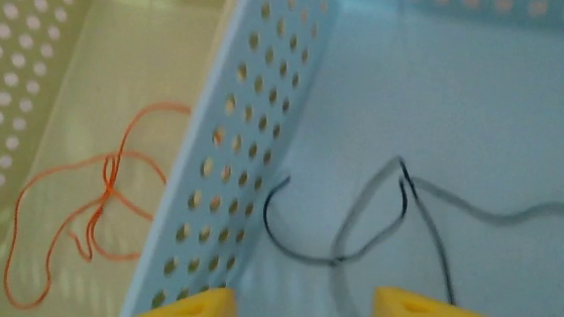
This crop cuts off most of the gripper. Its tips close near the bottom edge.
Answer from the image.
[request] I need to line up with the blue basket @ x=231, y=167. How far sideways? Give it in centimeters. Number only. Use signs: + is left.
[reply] 3.3
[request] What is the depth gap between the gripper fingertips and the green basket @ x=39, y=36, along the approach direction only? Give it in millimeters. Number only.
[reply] 232
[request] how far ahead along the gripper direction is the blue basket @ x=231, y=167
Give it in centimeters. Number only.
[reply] 9.8
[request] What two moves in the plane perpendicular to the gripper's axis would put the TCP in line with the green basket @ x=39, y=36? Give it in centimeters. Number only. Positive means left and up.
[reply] 19.3, 2.5
